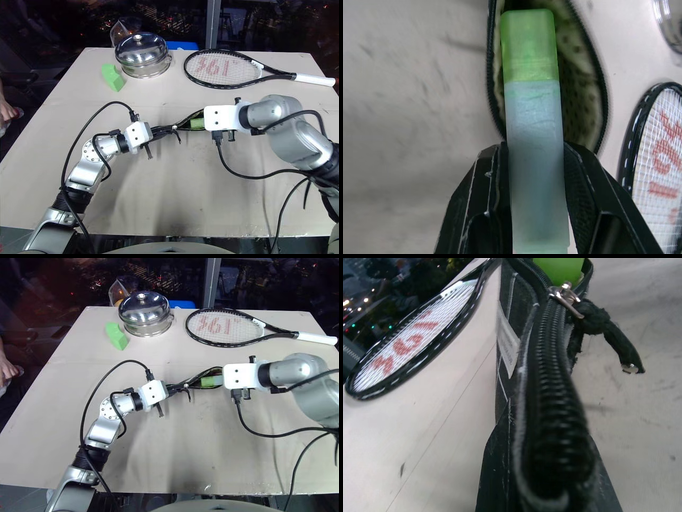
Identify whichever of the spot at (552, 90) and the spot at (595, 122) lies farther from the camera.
spot at (595, 122)
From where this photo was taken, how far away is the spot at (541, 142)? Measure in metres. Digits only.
0.086
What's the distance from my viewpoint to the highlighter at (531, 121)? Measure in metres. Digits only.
0.087
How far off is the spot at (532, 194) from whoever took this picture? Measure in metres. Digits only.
0.085
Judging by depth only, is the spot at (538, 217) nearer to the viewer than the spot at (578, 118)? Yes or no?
yes
